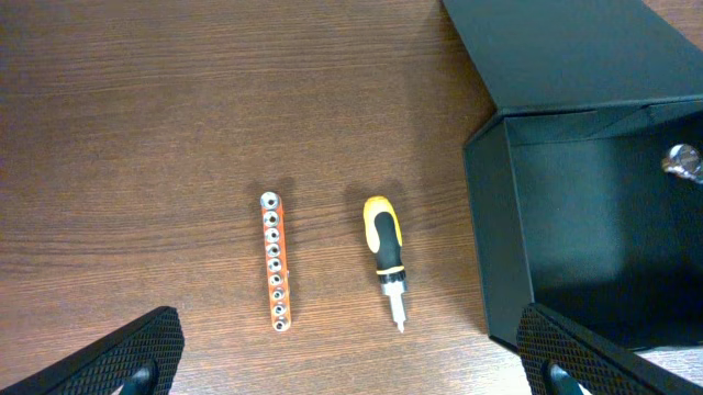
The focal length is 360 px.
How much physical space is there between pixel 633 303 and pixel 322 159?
0.320m

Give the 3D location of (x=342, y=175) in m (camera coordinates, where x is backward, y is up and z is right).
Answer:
(-0.340, 0.023, -0.010)

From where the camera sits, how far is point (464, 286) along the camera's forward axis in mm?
327

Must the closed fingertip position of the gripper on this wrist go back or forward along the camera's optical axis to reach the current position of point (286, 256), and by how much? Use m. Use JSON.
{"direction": "forward", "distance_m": 0.220}

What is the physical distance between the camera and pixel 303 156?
1.119ft

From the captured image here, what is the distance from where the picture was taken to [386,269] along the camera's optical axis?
0.999 ft

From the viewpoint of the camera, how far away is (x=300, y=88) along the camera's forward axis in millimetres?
352

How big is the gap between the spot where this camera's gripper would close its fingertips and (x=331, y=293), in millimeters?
233

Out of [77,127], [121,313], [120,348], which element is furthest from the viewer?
[77,127]

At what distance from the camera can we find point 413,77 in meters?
0.358

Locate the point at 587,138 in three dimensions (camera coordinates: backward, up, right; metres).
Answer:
(-0.347, 0.059, 0.230)

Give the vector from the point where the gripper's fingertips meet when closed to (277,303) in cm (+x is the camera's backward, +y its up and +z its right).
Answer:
(-21.2, -5.7, -6.4)

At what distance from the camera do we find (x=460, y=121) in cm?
35.3

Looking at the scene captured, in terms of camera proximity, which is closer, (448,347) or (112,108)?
(448,347)

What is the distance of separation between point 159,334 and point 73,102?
362mm

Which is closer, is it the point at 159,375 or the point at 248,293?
the point at 159,375

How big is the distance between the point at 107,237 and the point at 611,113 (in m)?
0.449

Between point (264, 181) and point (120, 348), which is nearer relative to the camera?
point (120, 348)

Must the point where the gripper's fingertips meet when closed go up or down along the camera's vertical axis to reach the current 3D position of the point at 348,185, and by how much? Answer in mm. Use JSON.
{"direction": "up", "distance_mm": 46}

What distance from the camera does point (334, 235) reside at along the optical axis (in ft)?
1.084

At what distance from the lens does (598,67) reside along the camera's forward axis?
0.975ft

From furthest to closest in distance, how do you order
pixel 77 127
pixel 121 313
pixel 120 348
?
pixel 77 127
pixel 121 313
pixel 120 348

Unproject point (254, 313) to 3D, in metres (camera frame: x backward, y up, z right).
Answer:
(-0.317, -0.102, -0.087)

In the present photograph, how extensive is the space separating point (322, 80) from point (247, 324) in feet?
0.789

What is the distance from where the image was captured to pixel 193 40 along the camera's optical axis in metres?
0.357

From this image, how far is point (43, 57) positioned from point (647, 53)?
564mm

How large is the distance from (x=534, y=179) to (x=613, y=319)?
0.147 m
